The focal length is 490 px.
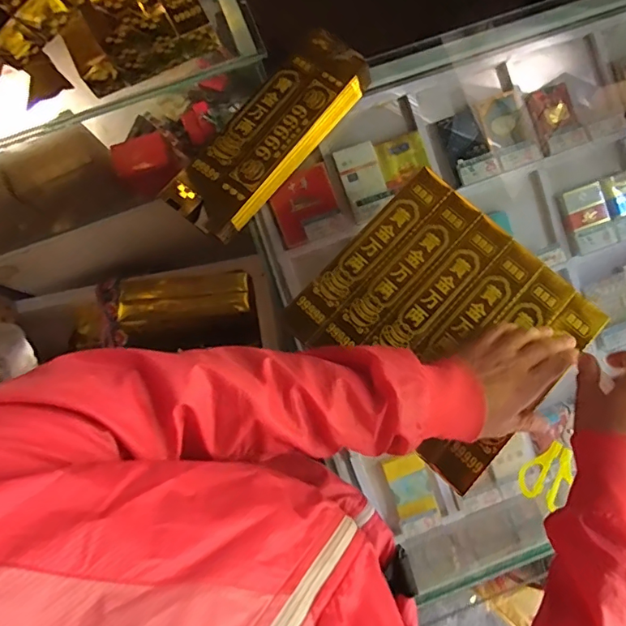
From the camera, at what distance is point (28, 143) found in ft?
2.210

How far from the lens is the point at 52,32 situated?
0.527 meters

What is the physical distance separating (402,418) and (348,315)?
0.163 metres

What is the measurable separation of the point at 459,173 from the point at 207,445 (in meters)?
0.465

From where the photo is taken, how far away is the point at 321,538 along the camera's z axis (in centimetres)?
30.5

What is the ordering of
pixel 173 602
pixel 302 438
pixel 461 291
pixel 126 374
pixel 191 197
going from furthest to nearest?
pixel 191 197
pixel 461 291
pixel 302 438
pixel 126 374
pixel 173 602

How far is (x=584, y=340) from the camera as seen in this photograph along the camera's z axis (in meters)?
0.475

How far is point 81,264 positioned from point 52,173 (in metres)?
0.264

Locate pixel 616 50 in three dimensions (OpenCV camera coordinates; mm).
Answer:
(415, -358, 606)

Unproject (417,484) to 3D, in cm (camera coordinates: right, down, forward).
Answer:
(14.8, 23.7, 69.4)

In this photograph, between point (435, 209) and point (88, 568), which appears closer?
point (88, 568)

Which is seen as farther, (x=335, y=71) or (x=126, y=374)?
(x=335, y=71)

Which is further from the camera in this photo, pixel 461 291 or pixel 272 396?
pixel 461 291

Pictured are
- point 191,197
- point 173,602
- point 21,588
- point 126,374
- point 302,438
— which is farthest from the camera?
point 191,197

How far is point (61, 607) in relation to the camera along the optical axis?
0.670 feet

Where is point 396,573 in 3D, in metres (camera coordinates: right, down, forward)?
(0.076, 0.230, 0.450)

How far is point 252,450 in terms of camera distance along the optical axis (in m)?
0.367

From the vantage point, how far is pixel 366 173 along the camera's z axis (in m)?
0.626

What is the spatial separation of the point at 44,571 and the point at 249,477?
4.95 inches

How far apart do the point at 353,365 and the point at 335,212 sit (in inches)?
11.34

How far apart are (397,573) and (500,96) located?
22.49 inches

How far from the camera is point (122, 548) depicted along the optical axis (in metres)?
0.225

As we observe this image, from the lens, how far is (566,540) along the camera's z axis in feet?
1.099
